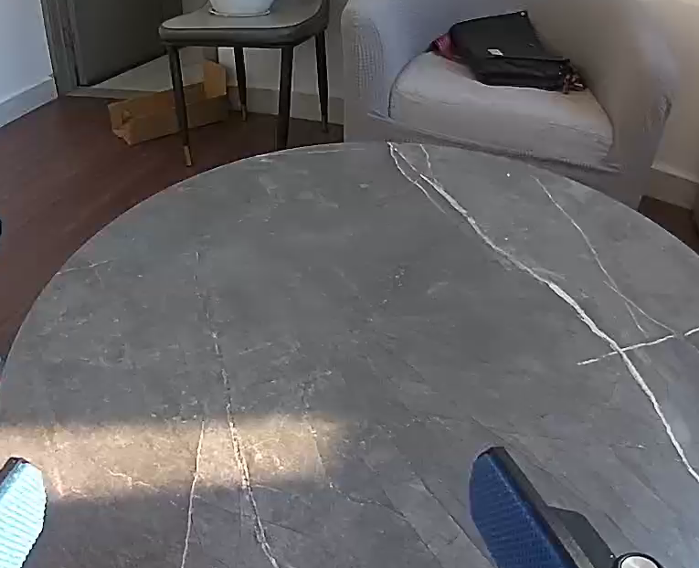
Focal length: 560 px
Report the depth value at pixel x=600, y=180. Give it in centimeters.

107.2 centimeters

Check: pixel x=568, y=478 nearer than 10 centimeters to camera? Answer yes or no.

no

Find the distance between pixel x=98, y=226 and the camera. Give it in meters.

1.319 meters

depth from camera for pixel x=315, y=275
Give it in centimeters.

33.5 centimeters

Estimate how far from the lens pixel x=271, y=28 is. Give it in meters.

1.279 meters

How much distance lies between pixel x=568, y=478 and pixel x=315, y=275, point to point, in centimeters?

18.5 centimeters

